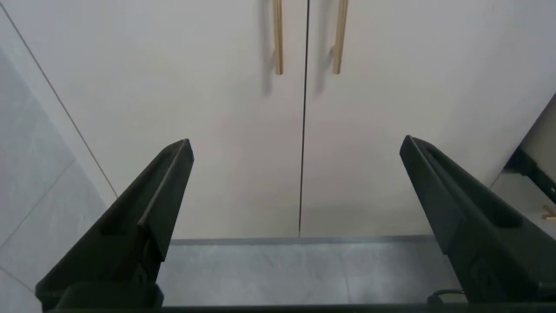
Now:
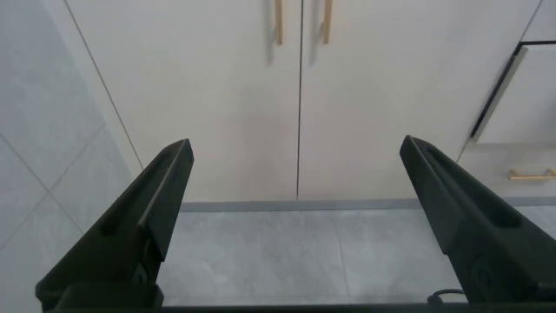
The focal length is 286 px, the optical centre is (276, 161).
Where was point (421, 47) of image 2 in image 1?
[452, 75]
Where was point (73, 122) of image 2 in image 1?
[28, 165]
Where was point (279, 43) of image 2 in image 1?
[279, 72]
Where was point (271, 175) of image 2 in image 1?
[270, 211]
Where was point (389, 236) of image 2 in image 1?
[402, 277]
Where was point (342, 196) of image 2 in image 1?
[350, 232]
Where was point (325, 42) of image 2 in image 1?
[335, 72]
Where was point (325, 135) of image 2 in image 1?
[332, 171]
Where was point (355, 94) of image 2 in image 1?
[369, 128]
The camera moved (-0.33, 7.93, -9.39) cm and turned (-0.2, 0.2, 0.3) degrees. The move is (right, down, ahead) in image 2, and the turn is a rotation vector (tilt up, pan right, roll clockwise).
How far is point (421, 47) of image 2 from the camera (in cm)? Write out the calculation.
In image 1: (452, 75)
Lens distortion: small
Corrected for the turn = (452, 75) rotated by (0.2, -0.2, -0.3) degrees = (450, 73)
Parallax in x = 450 - 421 = 29 px
Pixels from centre = 450 - 276 = 174 px
Depth = (focal length × move right - pixels from centre × move ahead) / parallax = (286 × (-0.33) - 174 × (-9.39)) / 29 = (-94.38 - (-1633.86)) / 29 = 1539.48 / 29 = 53.1 cm
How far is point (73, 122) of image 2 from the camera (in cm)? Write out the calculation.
In image 1: (28, 165)
Lens distortion: small
Corrected for the turn = (28, 165) rotated by (0.2, -0.2, -0.3) degrees = (26, 165)
Parallax in x = 26 - 73 = -47 px
Pixels from centre = 26 - 276 = -250 px
Depth = (focal length × move right - pixels from centre × move ahead) / parallax = (286 × (-0.33) - (-250) × (-9.39)) / (-47) = (-94.38 - 2347.5) / (-47) = -2441.88 / (-47) = 52.0 cm
